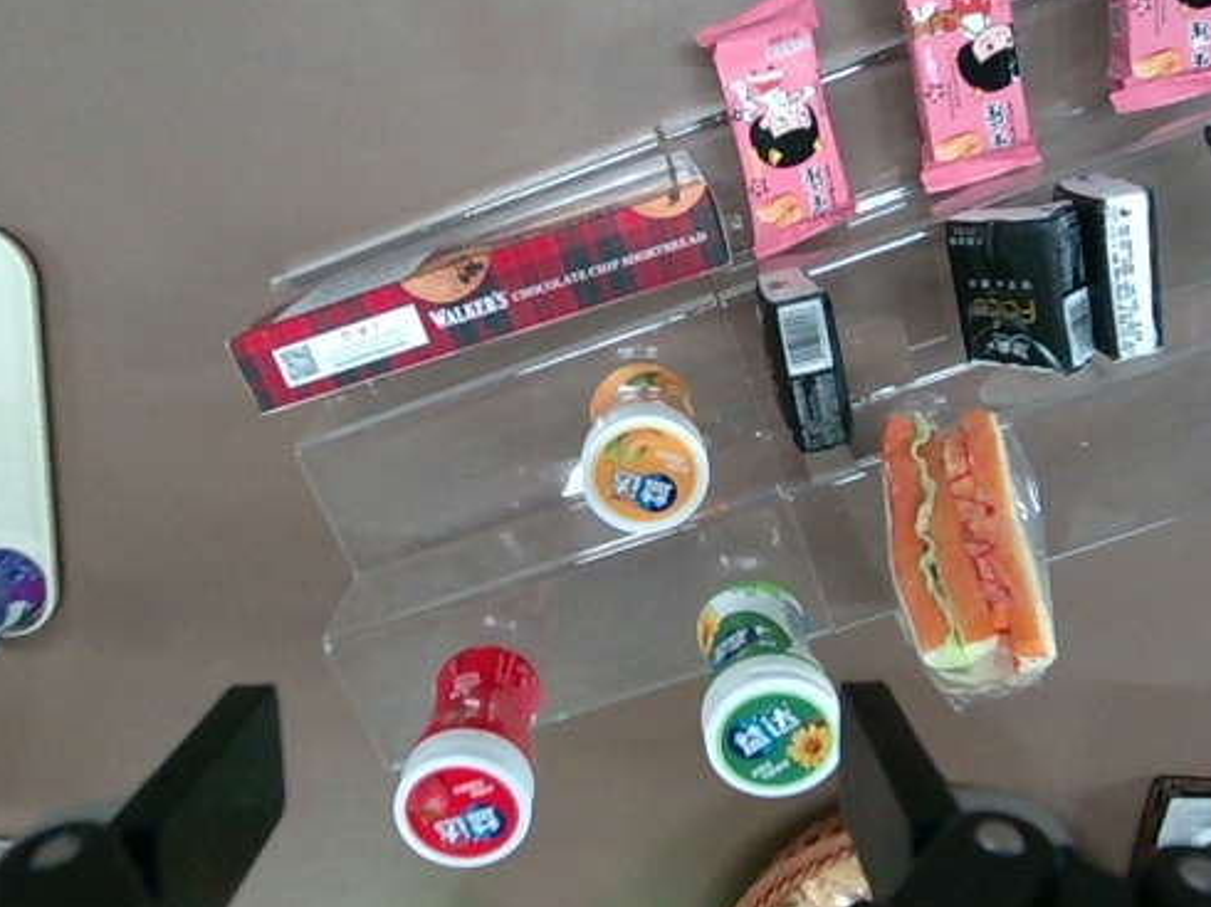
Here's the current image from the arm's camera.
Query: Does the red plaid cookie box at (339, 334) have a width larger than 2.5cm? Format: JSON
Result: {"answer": true}
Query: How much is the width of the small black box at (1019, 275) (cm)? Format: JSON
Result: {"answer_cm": 5.3}
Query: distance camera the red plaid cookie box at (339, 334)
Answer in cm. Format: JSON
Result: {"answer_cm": 44.9}
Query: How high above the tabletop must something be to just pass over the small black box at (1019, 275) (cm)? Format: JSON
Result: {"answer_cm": 14.5}
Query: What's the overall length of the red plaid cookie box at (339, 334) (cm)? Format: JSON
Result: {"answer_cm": 23.7}
